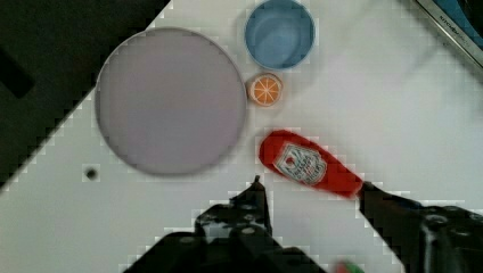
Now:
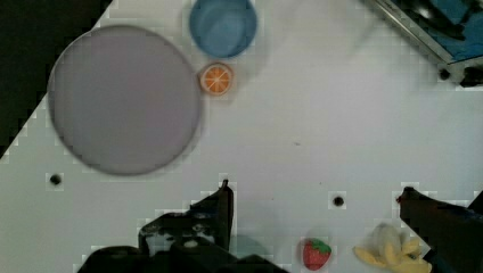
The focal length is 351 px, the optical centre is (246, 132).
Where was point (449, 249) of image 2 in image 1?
on the gripper
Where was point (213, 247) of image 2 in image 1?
on the gripper
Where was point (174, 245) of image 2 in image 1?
on the gripper
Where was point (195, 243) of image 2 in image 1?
on the gripper
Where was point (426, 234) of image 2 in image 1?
on the gripper
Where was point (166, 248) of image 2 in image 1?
on the gripper
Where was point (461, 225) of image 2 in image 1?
on the gripper
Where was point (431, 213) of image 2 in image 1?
on the gripper
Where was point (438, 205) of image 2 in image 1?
on the gripper
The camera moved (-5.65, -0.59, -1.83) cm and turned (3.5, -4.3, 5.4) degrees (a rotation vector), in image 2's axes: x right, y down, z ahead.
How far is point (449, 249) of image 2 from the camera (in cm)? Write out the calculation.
In image 1: it moves with the camera, so can't triangulate
Depth: about 13.1 cm
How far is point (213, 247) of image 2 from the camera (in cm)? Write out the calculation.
In image 1: it moves with the camera, so can't triangulate
Depth: about 10.0 cm
